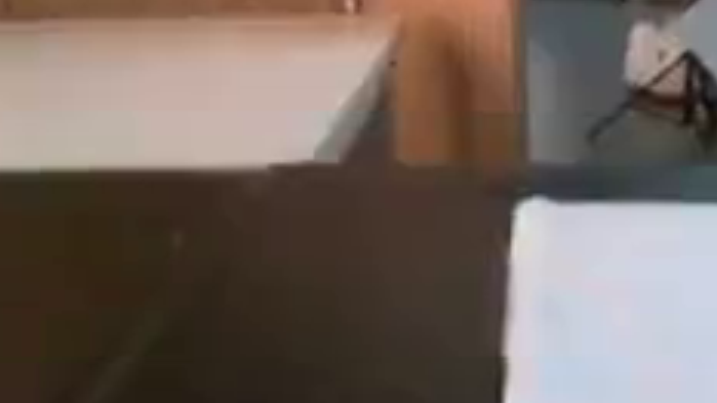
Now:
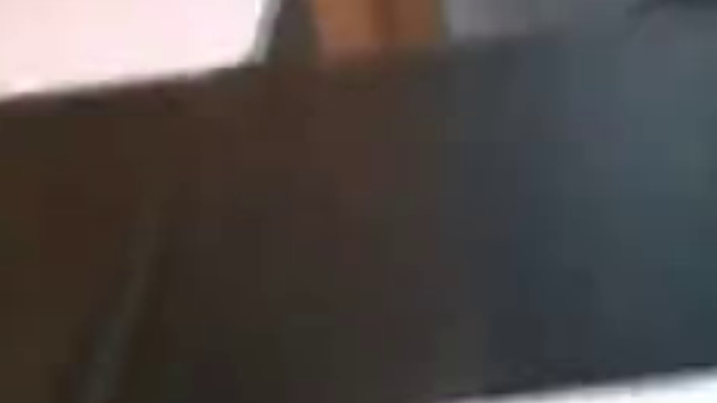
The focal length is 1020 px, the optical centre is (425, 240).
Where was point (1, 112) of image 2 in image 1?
[42, 179]
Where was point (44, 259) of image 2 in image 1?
[40, 314]
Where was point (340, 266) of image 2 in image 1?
[376, 356]
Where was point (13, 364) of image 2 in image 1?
out of view
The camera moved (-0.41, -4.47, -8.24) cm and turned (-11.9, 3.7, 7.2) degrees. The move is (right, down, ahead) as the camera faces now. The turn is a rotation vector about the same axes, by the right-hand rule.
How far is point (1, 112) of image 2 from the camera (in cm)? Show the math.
Same point in image 1: (42, 179)
Lens distortion: small
With the camera's turn undone = (42, 179) rotated by (11.9, -3.7, -7.2) degrees = (-67, 13)
Disparity in y = 13 - 112 = -99 px
Pixels from centre = 13 - 240 = -227 px
Depth = (focal length · move down - pixels from centre · move ahead) / disparity = (1020 · (-4.47) - (-227) · (-8.24)) / (-99) = (-4559.4 - 1870.48) / (-99) = -6429.88 / (-99) = 64.9 cm
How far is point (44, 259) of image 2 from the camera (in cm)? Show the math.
Same point in image 1: (40, 314)
Lens distortion: small
With the camera's turn undone = (40, 314) rotated by (11.9, -3.7, -7.2) degrees = (-39, 154)
Disparity in y = 154 - 259 = -105 px
Pixels from centre = 154 - 240 = -86 px
Depth = (focal length · move down - pixels from centre · move ahead) / disparity = (1020 · (-4.47) - (-86) · (-8.24)) / (-105) = (-4559.4 - 708.64) / (-105) = -5268.04 / (-105) = 50.2 cm
